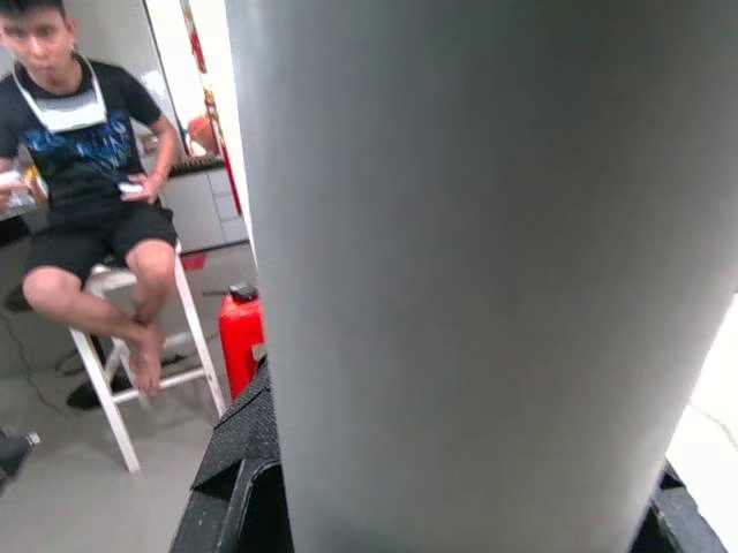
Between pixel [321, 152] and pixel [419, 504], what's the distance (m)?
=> 0.044 m
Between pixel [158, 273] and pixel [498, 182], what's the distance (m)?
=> 1.413 m
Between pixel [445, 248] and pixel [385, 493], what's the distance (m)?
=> 0.033 m
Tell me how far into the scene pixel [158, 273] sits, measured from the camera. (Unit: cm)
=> 131.4 cm
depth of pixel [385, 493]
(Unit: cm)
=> 5.8 cm
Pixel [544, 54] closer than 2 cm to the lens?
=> no
